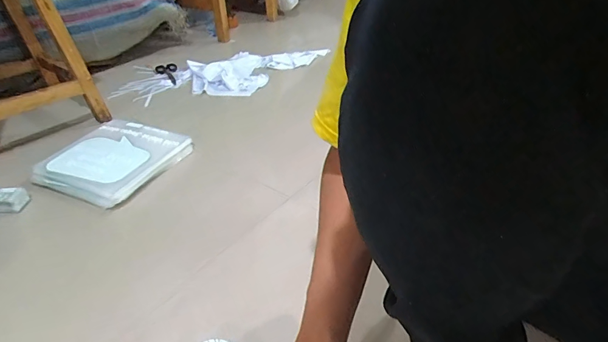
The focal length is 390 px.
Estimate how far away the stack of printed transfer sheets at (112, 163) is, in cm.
87.3
